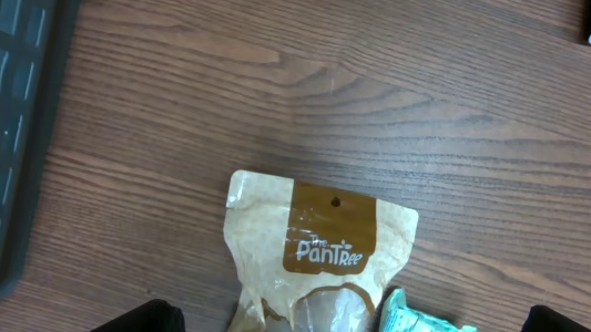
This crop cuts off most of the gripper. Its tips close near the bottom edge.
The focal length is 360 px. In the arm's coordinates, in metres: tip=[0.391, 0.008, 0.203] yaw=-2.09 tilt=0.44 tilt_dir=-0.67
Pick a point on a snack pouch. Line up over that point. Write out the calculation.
Snack pouch: at (322, 244)
Spot straight below the gripper: (331, 238)
Error right in the picture ≈ -0.007 m
Error up in the picture ≈ -0.004 m
Picture right, in the arm's axes = (cos(yaw), sin(yaw)) = (cos(-2.09), sin(-2.09)) = (-0.496, -0.868)
Picture up, in the arm's axes = (-sin(yaw), cos(yaw)) = (0.868, -0.496)
Move = error right · picture right + error up · picture up = -0.007 · (-0.496, -0.868) + (-0.004) · (0.868, -0.496) = (0.000, 0.008) m
Target = tip + move = (0.391, 0.008) + (0.000, 0.008) = (0.391, 0.016) m
Distance to move = √(0.000² + 0.008²) = 0.008 m
Lined up before the move (within 0.02 m)? 0.008 < 0.02, so yes
